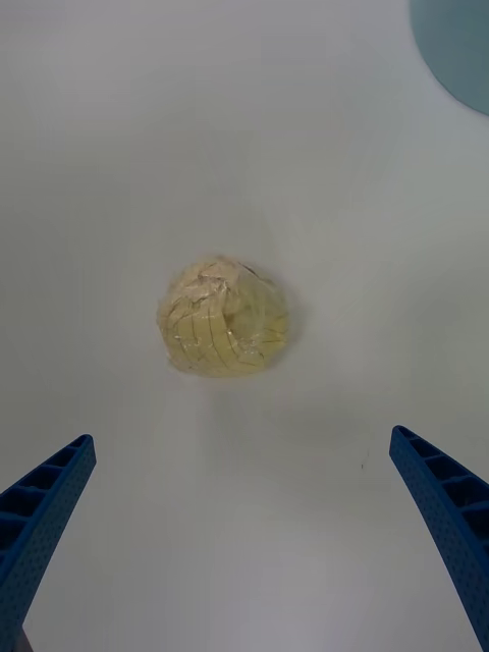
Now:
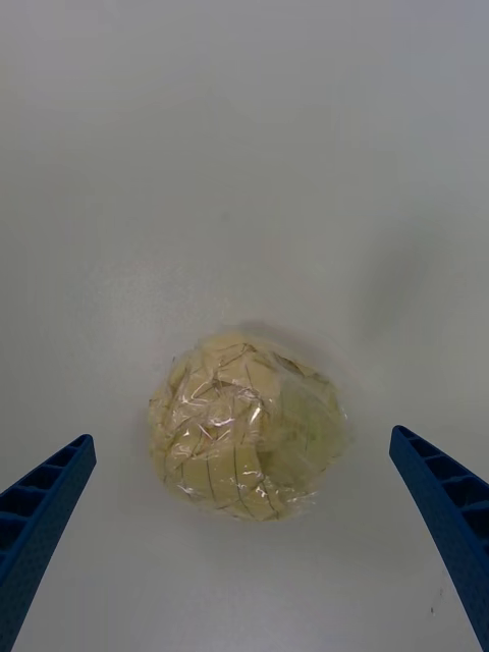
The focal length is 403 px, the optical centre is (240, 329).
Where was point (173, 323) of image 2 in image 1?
[176, 258]
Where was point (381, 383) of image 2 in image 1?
[324, 300]
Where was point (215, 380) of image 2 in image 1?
[199, 276]
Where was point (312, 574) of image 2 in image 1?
[275, 440]
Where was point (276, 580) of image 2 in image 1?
[249, 445]
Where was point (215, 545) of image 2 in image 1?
[204, 419]
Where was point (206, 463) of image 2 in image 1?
[191, 321]
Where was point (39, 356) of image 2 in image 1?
[81, 283]
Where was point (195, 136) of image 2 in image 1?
[192, 129]
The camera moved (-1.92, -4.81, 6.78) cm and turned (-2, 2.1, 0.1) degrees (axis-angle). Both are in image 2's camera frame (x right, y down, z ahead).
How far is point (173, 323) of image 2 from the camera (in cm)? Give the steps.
Match in image 1: (176, 258)
Lens distortion: small
Corrected for the turn = (176, 258) rotated by (2, -2.1, -0.1) degrees = (160, 243)
Parallax in y = 243 - 323 = -80 px
Pixels from centre = 243 - 329 = -86 px
Depth = (focal length * move down - pixels from centre * move ahead) / parallax = (403 * (-4.81) - (-86) * 6.78) / (-80) = (-1938.43 - (-583.08)) / (-80) = -1355.35 / (-80) = 16.9 cm
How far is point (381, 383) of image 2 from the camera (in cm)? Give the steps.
Match in image 1: (324, 300)
Lens distortion: small
Corrected for the turn = (324, 300) rotated by (2, -2.1, -0.1) degrees = (309, 286)
Parallax in y = 286 - 383 = -97 px
Pixels from centre = 286 - 329 = -43 px
Depth = (focal length * move down - pixels from centre * move ahead) / parallax = (403 * (-4.81) - (-43) * 6.78) / (-97) = (-1938.43 - (-291.54)) / (-97) = -1646.89 / (-97) = 17.0 cm
